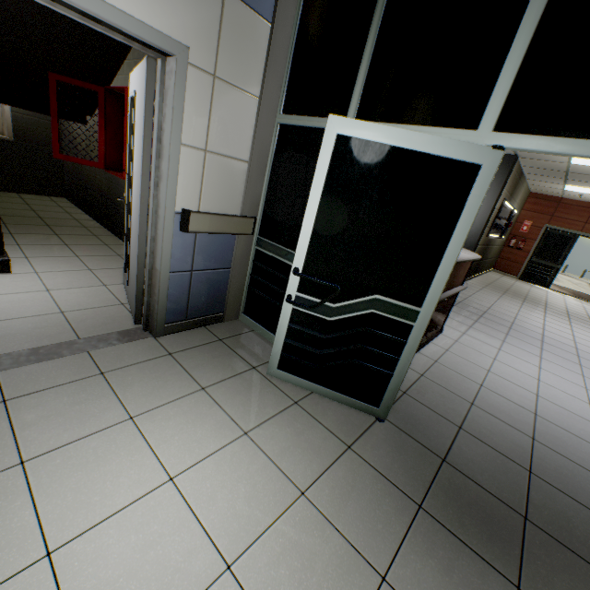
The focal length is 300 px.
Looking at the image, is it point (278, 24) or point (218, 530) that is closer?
point (218, 530)

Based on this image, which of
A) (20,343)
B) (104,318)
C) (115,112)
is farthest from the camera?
(115,112)

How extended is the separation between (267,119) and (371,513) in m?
2.95

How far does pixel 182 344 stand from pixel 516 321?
649 centimetres

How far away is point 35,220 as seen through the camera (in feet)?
15.7

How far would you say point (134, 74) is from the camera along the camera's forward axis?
2.48m

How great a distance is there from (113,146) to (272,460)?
15.0ft

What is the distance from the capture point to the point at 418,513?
168 centimetres

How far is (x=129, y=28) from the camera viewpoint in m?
1.66

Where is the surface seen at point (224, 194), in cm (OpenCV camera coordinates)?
(-62, -87, 258)

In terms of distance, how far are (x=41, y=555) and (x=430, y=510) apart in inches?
73.9

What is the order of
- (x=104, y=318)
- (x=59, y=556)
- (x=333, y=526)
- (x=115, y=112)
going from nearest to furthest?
1. (x=59, y=556)
2. (x=333, y=526)
3. (x=104, y=318)
4. (x=115, y=112)

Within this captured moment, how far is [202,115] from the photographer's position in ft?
7.14

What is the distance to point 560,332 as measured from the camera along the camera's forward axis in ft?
19.8

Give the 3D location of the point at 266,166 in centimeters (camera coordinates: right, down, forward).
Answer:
(-26, -120, 275)

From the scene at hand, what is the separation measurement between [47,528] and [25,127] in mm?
7603

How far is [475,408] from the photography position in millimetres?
2779

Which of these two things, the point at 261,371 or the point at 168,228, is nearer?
the point at 168,228

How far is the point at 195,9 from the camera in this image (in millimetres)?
1884

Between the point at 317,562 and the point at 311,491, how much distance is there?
0.33 metres

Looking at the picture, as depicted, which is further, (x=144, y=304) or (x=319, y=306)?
(x=144, y=304)

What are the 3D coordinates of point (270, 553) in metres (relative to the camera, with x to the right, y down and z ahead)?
(-0.11, 1.17, 1.34)

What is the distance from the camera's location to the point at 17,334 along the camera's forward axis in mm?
2260
